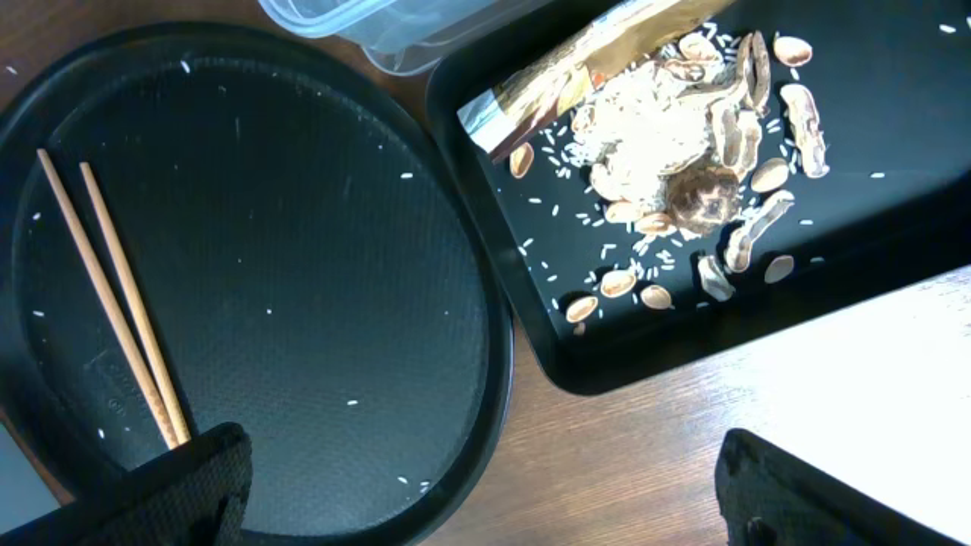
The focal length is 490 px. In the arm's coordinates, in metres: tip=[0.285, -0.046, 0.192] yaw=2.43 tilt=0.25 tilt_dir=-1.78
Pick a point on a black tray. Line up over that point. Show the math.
Black tray: pixel (888, 70)
Going straight down, the gripper lands at: (524, 264)
Error right in the picture ≈ 0.176 m
Error up in the picture ≈ 0.102 m
Picture right, in the arm's axes = (cos(yaw), sin(yaw)) = (cos(2.43), sin(2.43)) = (-0.757, 0.653)
Picture up, in the arm's axes = (-sin(yaw), cos(yaw)) = (-0.653, -0.757)
Move = error right · picture right + error up · picture up = 0.176 · (-0.757, 0.653) + 0.102 · (-0.653, -0.757) = (-0.200, 0.038) m
New position = tip + move = (0.285, -0.046) + (-0.200, 0.038) = (0.085, -0.008) m
Distance to move = √((-0.200)² + 0.038²) = 0.204 m
Lined up to begin with (within 0.02 m)? 0.204 ≥ 0.02, so no
